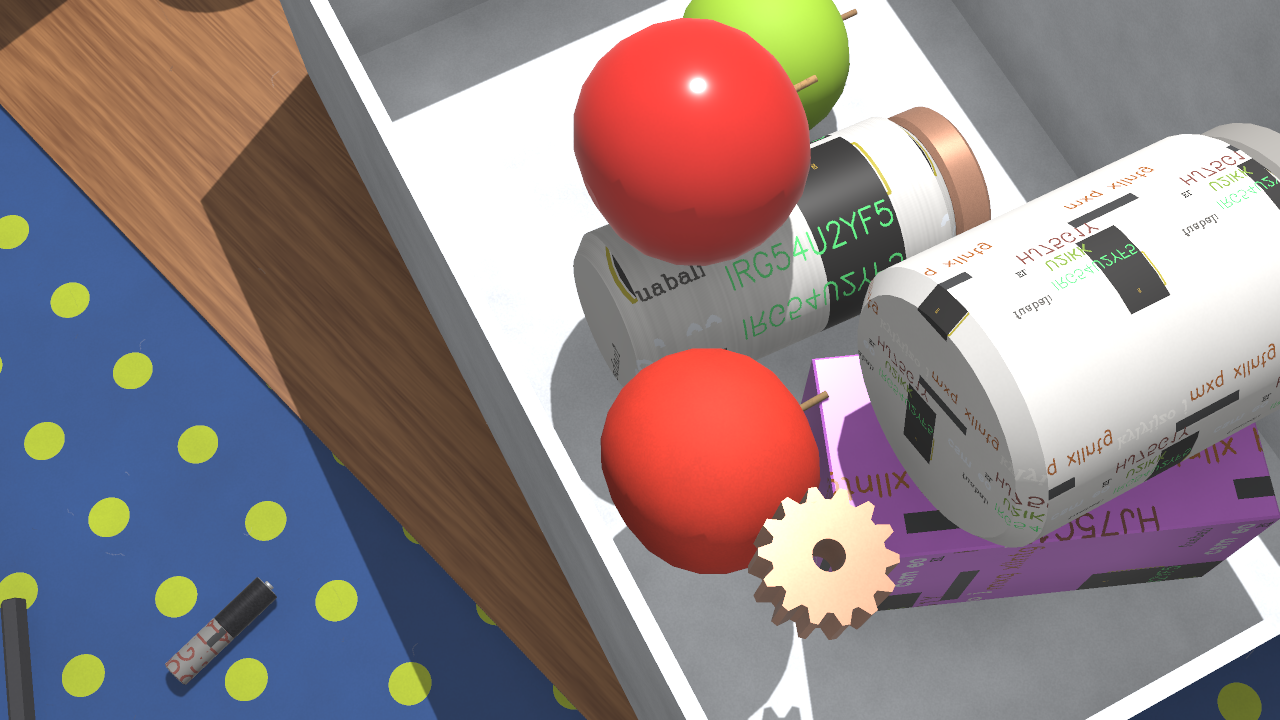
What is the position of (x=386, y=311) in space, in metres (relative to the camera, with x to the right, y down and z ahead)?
(-0.099, -0.019, 0.600)

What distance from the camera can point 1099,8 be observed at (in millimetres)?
546

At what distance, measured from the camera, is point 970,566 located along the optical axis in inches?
19.69

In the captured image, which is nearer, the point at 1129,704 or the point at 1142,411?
the point at 1129,704

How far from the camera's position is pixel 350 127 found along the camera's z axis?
0.542 meters

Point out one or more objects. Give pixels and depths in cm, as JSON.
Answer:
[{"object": "battery", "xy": [221, 630], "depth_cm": 54.6}, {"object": "jar", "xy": [805, 265], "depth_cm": 53.1}]

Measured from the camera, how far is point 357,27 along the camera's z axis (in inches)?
24.55

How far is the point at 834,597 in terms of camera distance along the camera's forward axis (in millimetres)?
440

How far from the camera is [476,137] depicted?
0.626m

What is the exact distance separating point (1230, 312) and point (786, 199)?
0.136 meters

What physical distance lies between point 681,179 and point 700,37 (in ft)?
0.151

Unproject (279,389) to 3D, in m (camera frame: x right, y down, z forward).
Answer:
(-0.138, 0.011, 0.588)

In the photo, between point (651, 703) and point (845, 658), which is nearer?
point (651, 703)

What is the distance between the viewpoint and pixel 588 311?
56.3 cm

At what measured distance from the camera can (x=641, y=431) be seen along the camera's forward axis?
470mm

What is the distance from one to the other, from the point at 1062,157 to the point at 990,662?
209 mm

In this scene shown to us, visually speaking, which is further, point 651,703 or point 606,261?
point 606,261

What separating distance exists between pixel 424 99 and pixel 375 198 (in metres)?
0.060
